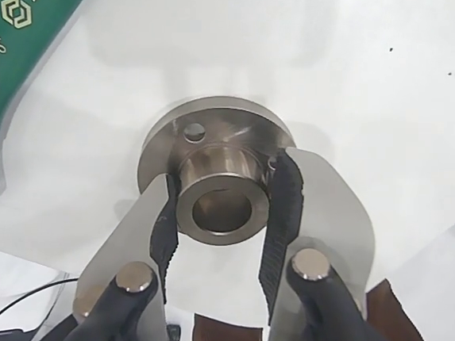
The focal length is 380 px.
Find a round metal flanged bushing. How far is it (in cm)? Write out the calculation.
Position in the image: (217, 143)
Endpoints: (186, 234), (235, 97)
Apparent size = sqrt((235 - 186)^2 + (234 - 97)^2) = 145 px
Physical size ≈ 4.5 cm
Depth = focal length * physical size / apparent size = 380 * 4.5 / 145 = 11.8 cm
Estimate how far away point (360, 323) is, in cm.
7.6
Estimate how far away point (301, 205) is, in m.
0.100
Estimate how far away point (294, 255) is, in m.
0.089
